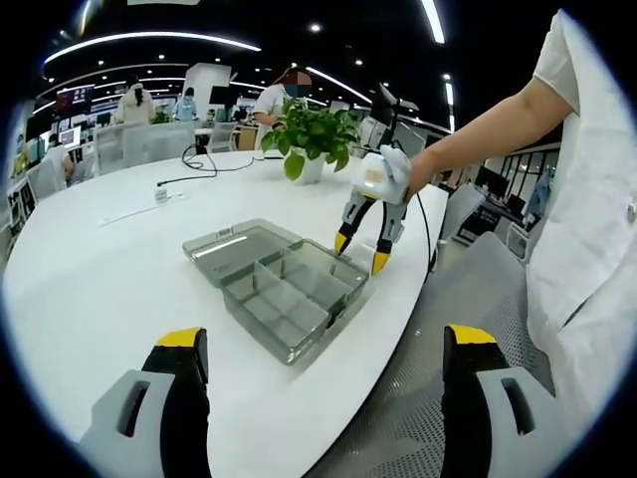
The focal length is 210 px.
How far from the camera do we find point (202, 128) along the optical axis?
275.1cm

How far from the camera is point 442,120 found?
14.986ft

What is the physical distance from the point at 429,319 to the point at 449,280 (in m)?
0.08

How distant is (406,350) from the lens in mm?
234

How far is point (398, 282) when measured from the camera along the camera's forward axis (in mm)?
358

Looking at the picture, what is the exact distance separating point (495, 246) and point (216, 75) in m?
6.26

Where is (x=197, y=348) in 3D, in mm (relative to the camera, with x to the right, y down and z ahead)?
(-59, 51, 75)

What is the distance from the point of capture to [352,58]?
335.1 cm

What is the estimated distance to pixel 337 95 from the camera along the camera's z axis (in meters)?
4.88

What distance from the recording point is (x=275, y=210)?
0.51 m

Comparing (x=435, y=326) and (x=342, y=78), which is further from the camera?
(x=342, y=78)

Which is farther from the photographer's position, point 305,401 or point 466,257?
point 466,257

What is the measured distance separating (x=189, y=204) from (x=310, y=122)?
0.47 metres

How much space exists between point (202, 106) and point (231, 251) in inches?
219.70

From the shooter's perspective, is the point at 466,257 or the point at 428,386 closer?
the point at 428,386

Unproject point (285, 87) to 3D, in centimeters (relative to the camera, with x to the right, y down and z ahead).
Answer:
(-31.1, -122.4, 136.4)

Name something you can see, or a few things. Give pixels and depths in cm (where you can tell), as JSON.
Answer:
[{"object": "potted plant", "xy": [314, 135], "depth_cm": 65.0}, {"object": "box", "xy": [288, 290]}]

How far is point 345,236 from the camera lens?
1.173 ft
